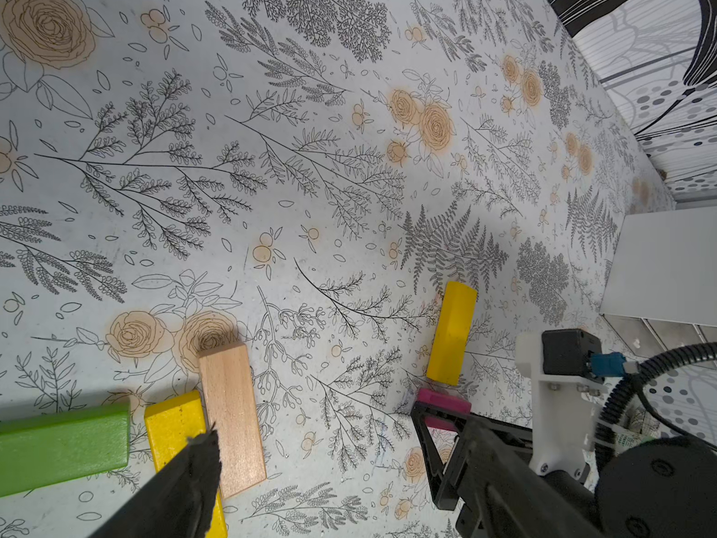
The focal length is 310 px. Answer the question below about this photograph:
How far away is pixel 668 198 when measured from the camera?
65.1cm

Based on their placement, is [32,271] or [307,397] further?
[307,397]

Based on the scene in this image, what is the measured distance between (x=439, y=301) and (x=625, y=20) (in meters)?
0.442

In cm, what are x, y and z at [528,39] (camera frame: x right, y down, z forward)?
(19.9, -25.4, 38.1)

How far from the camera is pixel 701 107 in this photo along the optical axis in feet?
1.682

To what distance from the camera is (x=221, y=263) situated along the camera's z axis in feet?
0.658

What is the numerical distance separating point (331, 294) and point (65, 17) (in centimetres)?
21.8

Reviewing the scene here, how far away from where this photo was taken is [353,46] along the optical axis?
250 millimetres

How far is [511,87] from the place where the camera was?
1.202 ft

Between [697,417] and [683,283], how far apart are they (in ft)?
1.083

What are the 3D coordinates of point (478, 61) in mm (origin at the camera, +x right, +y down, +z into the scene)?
(123, -203, 334)

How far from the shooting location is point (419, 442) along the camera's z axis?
0.285 m

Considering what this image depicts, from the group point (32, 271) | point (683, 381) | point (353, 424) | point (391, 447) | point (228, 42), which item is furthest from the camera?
point (683, 381)

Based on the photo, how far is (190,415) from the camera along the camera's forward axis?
181 mm

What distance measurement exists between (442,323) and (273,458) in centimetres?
18.4

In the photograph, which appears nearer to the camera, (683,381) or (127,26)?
(127,26)

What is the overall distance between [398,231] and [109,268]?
21.5 centimetres

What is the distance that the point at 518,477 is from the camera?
73 millimetres

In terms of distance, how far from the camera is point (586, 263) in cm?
47.8

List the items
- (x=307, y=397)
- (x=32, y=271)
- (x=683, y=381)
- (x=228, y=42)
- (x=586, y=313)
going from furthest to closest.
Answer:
(x=683, y=381), (x=586, y=313), (x=307, y=397), (x=228, y=42), (x=32, y=271)

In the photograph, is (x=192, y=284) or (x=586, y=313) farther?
(x=586, y=313)

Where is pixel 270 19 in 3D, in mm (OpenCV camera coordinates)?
(-62, -164, 213)

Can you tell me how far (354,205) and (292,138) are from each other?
6.8 centimetres
